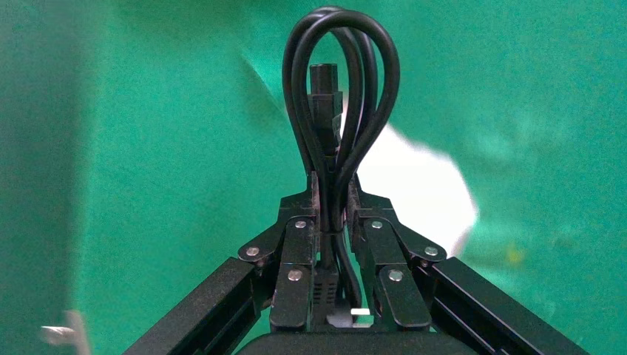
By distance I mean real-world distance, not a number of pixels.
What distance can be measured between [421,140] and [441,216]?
0.220 feet

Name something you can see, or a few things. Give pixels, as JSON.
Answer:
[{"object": "looped power cord", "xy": [342, 89]}]

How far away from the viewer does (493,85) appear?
24.6 cm

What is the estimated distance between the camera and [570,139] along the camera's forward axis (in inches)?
9.35

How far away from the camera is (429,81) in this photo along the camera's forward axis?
25.9 centimetres

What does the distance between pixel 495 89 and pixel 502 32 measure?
4.1 centimetres

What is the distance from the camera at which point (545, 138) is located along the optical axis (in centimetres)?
24.2

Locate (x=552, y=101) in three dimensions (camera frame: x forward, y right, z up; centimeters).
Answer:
(23.6, 17.7, 5.9)

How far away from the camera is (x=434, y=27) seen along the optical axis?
0.822ft

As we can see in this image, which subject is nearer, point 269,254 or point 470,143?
point 269,254

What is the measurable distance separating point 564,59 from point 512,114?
0.159ft

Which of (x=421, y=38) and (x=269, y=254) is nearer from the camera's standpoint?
(x=269, y=254)

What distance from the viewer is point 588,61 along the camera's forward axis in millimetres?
225

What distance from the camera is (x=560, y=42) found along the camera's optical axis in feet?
0.75

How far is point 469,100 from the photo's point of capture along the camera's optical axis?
25.3 cm

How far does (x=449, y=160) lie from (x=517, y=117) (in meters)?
0.06

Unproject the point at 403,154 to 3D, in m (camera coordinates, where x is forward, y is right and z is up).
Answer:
(0.275, 0.076, 0.023)
